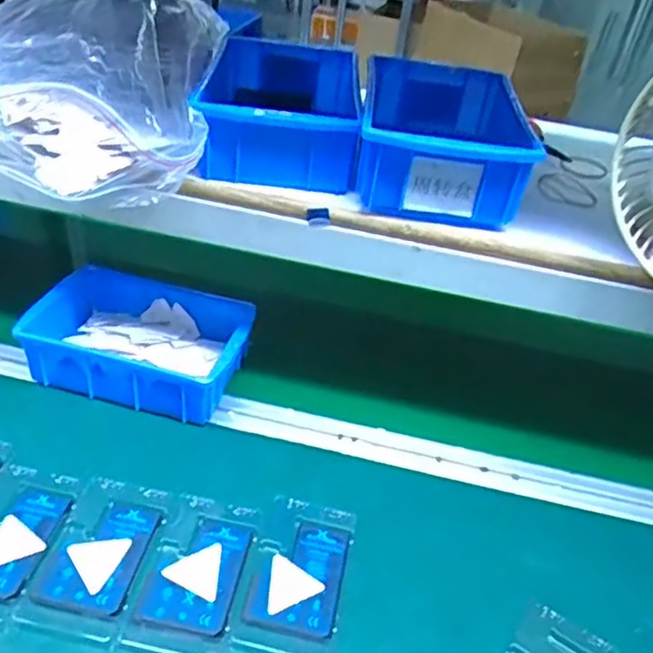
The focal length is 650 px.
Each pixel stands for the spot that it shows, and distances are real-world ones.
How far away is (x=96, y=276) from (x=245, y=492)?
0.291 metres

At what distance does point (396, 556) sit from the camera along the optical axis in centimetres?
52.3

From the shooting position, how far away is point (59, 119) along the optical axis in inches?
20.46

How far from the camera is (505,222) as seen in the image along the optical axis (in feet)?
1.648

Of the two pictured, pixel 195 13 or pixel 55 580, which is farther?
pixel 195 13

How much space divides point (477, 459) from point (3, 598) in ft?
1.358

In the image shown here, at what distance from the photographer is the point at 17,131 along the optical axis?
0.521m

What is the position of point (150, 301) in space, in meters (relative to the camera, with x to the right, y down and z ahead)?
(-0.189, -0.027, 0.695)

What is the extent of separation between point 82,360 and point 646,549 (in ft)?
1.743

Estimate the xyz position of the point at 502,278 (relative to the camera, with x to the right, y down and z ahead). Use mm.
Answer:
(139, -38, 509)

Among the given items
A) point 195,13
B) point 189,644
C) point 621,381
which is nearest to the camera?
point 189,644

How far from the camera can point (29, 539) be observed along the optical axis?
1.611 feet

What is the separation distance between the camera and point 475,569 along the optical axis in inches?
20.66

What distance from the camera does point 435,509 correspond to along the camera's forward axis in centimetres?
56.4

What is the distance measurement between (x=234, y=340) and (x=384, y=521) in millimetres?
219

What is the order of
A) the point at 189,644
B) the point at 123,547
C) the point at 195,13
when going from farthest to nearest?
the point at 195,13 > the point at 123,547 > the point at 189,644

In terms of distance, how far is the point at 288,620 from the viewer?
47.3 cm

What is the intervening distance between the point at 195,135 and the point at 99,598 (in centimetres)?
34.4

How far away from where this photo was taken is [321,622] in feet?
1.556

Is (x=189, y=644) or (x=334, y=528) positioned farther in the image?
(x=334, y=528)

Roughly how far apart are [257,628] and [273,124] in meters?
0.367

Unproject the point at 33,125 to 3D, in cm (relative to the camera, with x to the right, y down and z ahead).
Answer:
(-23.7, -16.3, 52.2)

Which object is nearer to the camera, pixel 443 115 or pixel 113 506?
pixel 113 506
